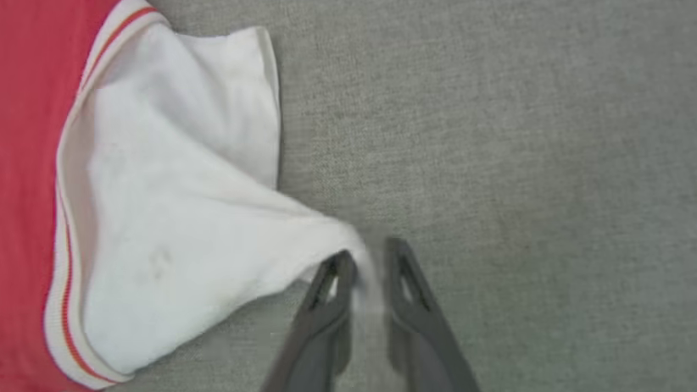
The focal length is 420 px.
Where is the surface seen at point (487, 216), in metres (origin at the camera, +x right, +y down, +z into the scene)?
(0.049, 0.007, 0.145)

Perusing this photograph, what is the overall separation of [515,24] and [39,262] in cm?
20.3

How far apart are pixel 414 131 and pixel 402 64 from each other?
26 millimetres

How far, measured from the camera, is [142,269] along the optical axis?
0.138 metres

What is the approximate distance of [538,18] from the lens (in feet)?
0.494

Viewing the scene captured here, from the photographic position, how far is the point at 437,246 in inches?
5.73

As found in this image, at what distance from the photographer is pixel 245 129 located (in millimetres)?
156

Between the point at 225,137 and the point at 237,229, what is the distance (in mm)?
39

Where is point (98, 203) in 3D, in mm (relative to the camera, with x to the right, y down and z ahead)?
(-88, 3, 148)

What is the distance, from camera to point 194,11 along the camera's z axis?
0.576 feet

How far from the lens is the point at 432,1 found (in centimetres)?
15.9

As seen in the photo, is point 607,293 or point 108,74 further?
point 108,74

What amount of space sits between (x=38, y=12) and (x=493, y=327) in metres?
0.223

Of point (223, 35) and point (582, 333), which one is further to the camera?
point (223, 35)

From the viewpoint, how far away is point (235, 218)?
0.439 ft

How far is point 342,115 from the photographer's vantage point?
0.158 meters

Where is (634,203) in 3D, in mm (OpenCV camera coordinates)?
(99, 2, 138)

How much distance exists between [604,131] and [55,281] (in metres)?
0.200

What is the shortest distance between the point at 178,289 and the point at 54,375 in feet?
0.234

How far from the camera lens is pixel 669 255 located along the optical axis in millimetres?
133

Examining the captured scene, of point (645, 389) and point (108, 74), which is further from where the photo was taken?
point (108, 74)
